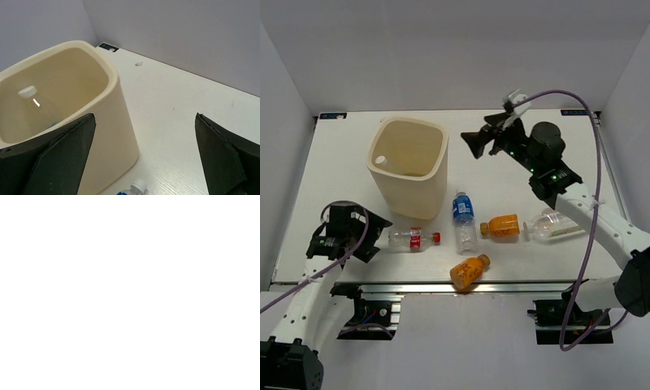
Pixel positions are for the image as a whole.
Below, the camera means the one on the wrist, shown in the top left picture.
<question>How far are the gripper fingertips from the capped bottle at pixel column 26, row 91 (cm)? Reply in plain English.</question>
<answer>The gap is 33.1 cm.</answer>
